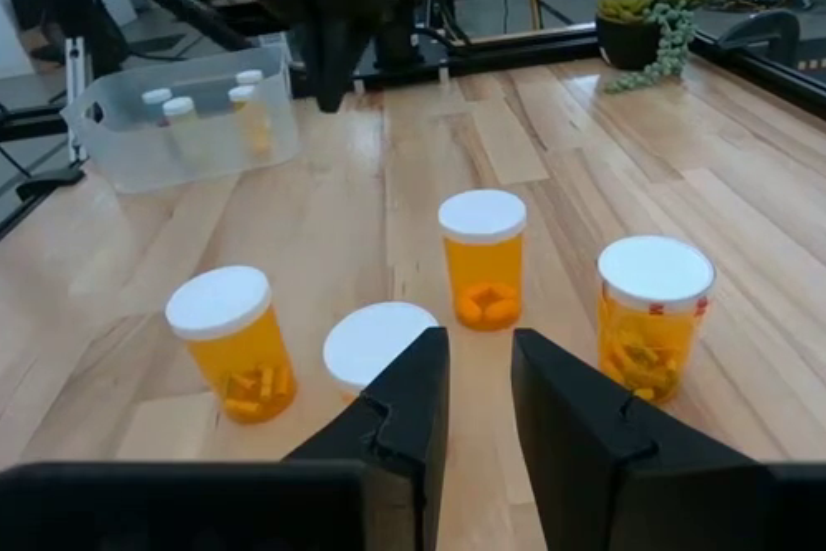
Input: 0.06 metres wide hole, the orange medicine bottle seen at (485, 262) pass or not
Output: yes
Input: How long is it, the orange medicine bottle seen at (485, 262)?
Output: 0.077 metres
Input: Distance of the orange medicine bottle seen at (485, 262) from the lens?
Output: 0.271 metres
